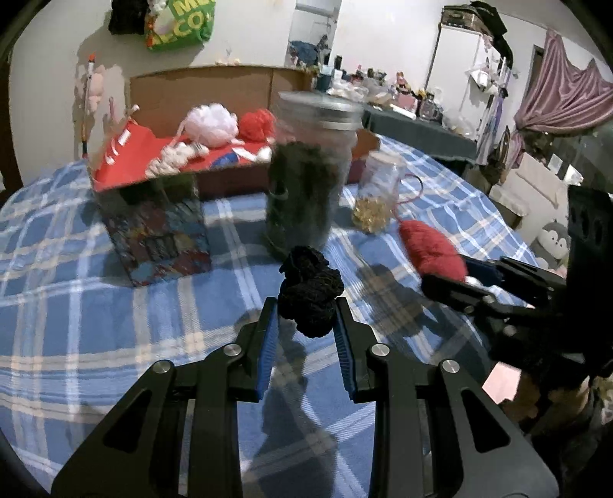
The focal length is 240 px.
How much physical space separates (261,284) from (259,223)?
0.072m

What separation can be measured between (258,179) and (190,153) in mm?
117

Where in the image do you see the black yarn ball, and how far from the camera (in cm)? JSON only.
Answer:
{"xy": [310, 290], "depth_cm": 11.0}

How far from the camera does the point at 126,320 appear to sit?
0.411 ft

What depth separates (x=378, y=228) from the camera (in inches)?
9.63

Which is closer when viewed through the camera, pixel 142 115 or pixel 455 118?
pixel 142 115

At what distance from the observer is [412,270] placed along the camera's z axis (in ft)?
0.702

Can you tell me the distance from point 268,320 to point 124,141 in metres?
0.363

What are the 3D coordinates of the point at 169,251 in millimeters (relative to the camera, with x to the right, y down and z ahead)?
(-94, 5, 145)

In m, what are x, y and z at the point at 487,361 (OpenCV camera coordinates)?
(0.157, 0.100, 0.139)

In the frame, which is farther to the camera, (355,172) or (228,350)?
(355,172)

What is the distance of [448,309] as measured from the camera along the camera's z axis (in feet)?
0.595

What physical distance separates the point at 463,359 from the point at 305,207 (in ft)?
0.572

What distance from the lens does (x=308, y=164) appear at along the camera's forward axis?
0.454ft

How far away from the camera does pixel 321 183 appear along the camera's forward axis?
0.147m

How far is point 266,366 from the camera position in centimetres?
7.8

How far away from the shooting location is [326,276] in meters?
0.120

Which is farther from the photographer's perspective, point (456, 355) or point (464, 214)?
point (464, 214)
